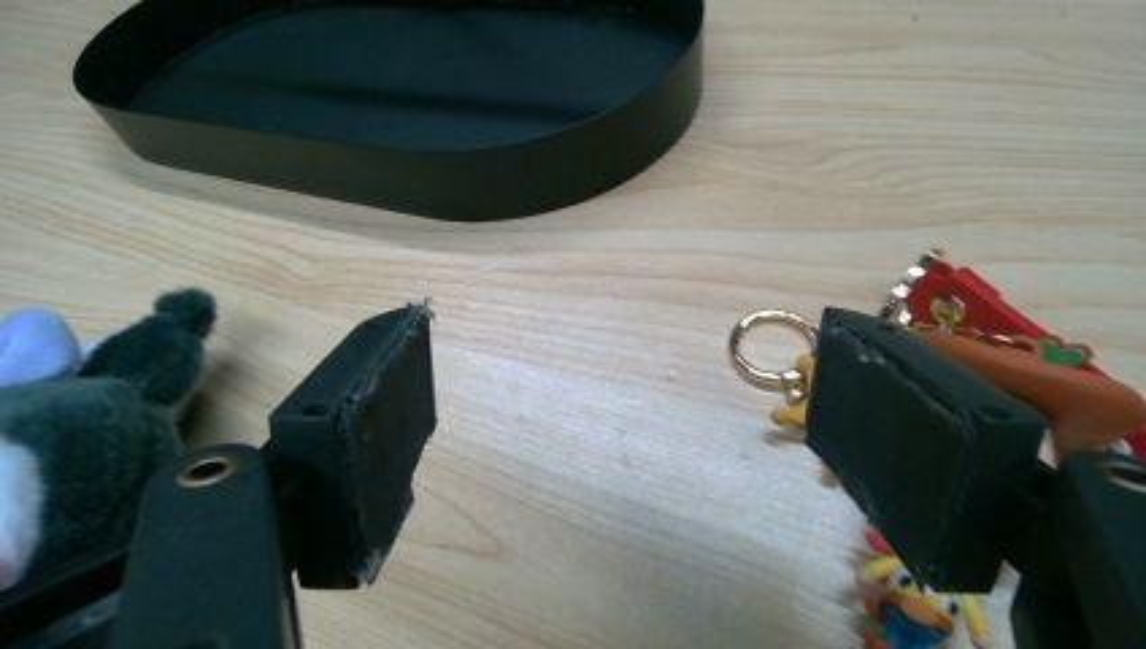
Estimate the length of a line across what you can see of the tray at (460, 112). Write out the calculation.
Real size ≈ 24.4 cm
Opposite edges: (95, 110), (693, 110)
Size in the image = 693 - 95 = 598 px
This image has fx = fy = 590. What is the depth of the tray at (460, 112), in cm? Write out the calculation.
Depth = focal length * real size / size in the image = 590 * 24.4 / 598 = 24.1 cm
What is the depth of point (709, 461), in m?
0.140
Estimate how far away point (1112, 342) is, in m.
0.143
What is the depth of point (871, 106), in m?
0.211
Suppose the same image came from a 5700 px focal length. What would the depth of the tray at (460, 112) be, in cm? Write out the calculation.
Depth = focal length * real size / size in the image = 5700 * 24.4 / 598 = 232.6 cm
